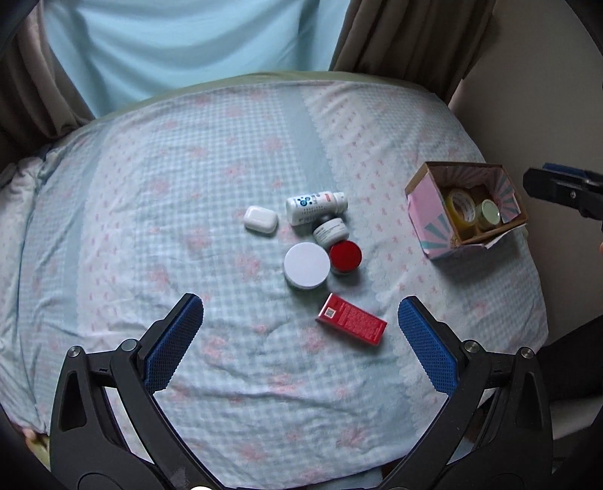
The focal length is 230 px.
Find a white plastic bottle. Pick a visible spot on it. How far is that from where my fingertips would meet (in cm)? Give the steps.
Where the fingertips would meet: at (300, 293), depth ≈ 13.1 cm
White plastic bottle: at (304, 208), depth ≈ 38.6 cm
Forward = object depth - fingertip depth = 38.6 - 13.1 = 25.5 cm
Right of the fingertips ≈ 0.6 cm
Down from the fingertips ≈ -7.5 cm
Total distance = √(forward² + right² + down²) = √(25.5² + 0.6² + (-7.5)²) = 26.6 cm
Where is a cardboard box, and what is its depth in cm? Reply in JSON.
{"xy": [486, 181], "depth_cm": 48.2}
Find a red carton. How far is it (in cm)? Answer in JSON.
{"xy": [340, 313], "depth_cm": 32.6}
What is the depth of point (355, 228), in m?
0.429
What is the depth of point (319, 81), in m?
0.598
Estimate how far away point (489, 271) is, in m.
0.407
